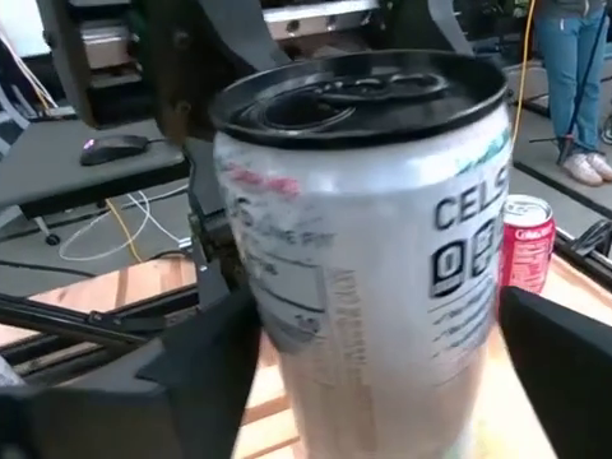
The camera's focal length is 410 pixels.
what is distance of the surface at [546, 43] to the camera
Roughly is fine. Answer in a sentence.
The camera sees the surface at [546, 43] at a depth of 2.04 m.

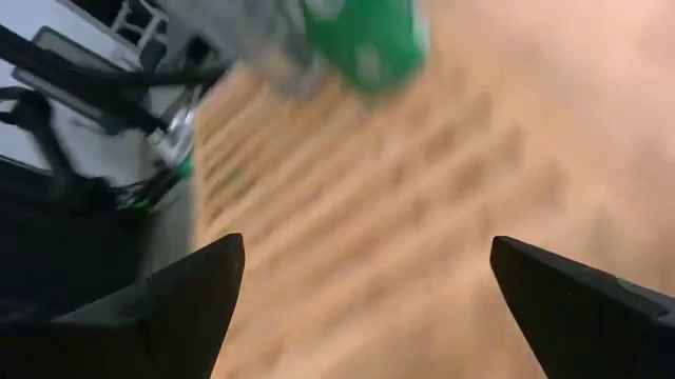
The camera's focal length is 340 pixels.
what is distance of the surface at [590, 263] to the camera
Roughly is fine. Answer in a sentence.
The camera sees the surface at [590, 263] at a depth of 0.13 m.

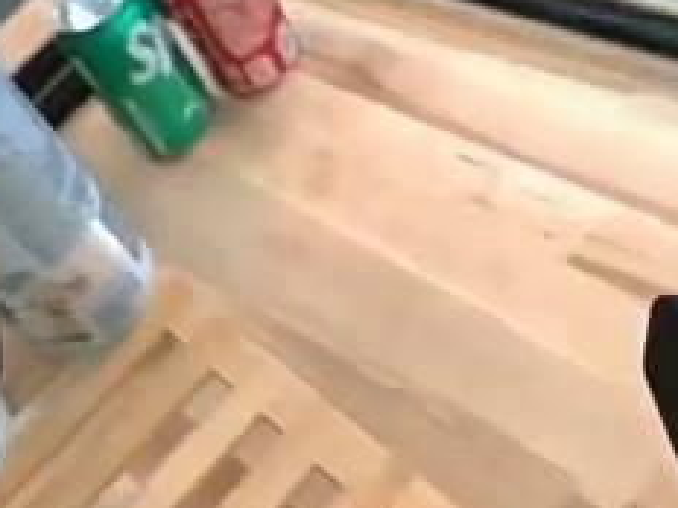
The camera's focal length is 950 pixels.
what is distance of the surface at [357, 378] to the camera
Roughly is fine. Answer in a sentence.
The camera sees the surface at [357, 378] at a depth of 0.50 m.

